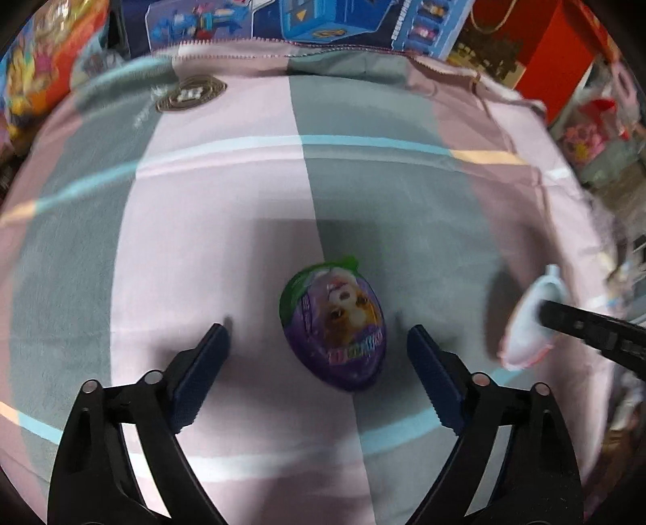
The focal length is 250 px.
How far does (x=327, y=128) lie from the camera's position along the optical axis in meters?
0.192

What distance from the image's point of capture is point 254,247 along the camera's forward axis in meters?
0.139

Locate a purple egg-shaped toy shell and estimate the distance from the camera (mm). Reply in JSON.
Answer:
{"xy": [334, 327], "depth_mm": 105}

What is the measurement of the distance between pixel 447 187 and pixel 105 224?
274mm

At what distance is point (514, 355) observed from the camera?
0.114 metres

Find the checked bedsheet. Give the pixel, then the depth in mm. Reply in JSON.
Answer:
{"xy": [226, 201], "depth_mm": 149}

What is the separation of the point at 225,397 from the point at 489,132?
378 millimetres

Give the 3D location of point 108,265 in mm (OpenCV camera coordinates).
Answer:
(-134, 2, 120)

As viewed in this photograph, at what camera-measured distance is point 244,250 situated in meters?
0.137

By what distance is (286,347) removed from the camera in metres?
0.120

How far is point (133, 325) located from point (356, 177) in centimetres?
17.6

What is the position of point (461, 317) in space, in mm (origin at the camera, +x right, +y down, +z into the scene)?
(96, 37, 141)

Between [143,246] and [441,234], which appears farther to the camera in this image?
[441,234]

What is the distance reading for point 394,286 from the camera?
0.467 feet

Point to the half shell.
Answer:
(529, 323)

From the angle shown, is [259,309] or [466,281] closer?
[259,309]

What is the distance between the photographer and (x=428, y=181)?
0.606 ft

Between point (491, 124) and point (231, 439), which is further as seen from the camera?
point (491, 124)

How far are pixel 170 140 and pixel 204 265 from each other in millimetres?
129

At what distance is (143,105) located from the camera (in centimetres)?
19.1
